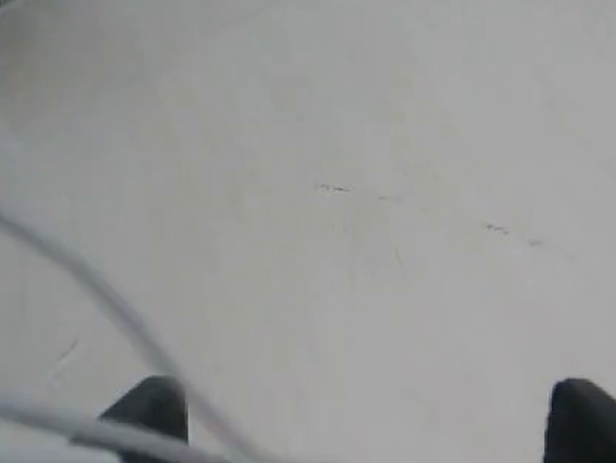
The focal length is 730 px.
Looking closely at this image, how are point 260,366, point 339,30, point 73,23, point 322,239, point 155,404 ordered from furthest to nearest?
point 73,23 > point 339,30 > point 322,239 > point 260,366 > point 155,404

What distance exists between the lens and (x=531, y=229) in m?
0.40

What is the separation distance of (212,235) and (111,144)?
175 millimetres

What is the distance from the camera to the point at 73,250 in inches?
21.73

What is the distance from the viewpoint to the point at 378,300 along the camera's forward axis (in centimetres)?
41.4

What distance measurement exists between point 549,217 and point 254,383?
18.9cm

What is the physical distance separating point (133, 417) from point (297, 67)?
1.697 ft

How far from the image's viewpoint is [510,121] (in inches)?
18.21

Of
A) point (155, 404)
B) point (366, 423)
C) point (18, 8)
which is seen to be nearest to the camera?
point (155, 404)

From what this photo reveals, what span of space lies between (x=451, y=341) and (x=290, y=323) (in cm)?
9.9

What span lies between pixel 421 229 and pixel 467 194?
0.116 feet

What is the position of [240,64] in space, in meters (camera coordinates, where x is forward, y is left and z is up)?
(0.630, 0.056, 0.141)

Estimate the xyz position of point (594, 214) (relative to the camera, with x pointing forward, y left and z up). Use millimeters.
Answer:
(393, -157, 9)

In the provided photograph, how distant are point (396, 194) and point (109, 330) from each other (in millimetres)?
202

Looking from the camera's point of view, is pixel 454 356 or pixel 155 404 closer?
pixel 155 404

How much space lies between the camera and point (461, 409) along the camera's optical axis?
13.93 inches

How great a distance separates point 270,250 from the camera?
474mm

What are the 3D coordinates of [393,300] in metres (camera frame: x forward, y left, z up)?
(0.411, -0.048, -0.039)

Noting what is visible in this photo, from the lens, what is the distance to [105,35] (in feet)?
2.51

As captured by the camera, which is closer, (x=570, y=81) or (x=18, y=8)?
(x=570, y=81)

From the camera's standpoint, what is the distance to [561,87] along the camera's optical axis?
1.522 ft

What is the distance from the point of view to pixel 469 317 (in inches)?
15.15

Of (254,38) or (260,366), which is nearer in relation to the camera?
(260,366)
